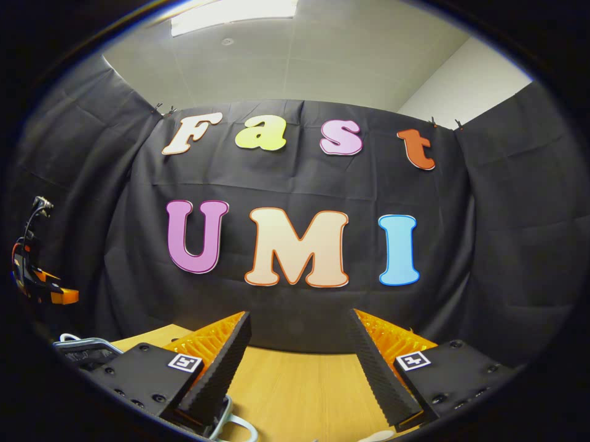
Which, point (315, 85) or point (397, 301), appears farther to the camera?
point (315, 85)

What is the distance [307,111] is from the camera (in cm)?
89.3

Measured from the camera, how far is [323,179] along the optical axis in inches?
30.69

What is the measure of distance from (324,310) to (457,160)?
113.3cm

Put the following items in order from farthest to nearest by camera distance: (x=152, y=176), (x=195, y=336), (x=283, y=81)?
(x=283, y=81), (x=152, y=176), (x=195, y=336)

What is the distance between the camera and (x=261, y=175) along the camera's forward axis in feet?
2.53

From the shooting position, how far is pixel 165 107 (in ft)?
6.57

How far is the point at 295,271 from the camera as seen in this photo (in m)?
0.67

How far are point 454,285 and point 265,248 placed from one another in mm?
901

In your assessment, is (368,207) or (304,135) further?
(304,135)

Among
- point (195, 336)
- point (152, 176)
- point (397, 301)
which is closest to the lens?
point (195, 336)

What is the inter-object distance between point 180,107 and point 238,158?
254.7 cm

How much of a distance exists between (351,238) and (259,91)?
7.836 feet

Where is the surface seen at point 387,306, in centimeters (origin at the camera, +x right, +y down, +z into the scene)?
(36.0, 37.6, 63.8)

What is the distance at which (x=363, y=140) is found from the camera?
83.1 cm

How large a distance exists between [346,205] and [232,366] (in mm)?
732

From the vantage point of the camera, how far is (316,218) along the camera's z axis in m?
0.73

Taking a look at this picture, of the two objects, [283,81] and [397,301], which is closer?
[397,301]

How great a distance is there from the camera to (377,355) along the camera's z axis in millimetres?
74

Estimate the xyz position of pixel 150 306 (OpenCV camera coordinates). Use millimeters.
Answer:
(-666, 433, 627)

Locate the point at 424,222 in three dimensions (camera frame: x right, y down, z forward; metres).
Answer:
(0.560, 0.004, 0.719)

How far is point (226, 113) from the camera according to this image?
0.90 metres

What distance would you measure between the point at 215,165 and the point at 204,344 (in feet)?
2.73
